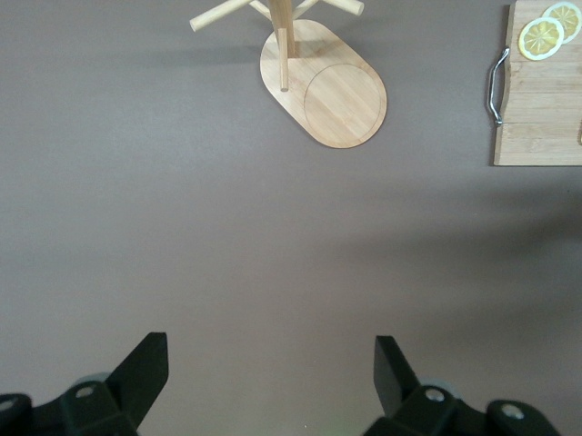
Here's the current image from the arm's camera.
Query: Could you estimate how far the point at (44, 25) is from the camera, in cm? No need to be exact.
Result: 55
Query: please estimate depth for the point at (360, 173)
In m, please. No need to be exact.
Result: 0.58
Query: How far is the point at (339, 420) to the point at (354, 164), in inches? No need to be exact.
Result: 19
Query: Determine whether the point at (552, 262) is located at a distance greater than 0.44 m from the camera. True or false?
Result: true
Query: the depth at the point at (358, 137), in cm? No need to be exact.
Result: 56
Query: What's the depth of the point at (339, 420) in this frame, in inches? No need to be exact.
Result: 26
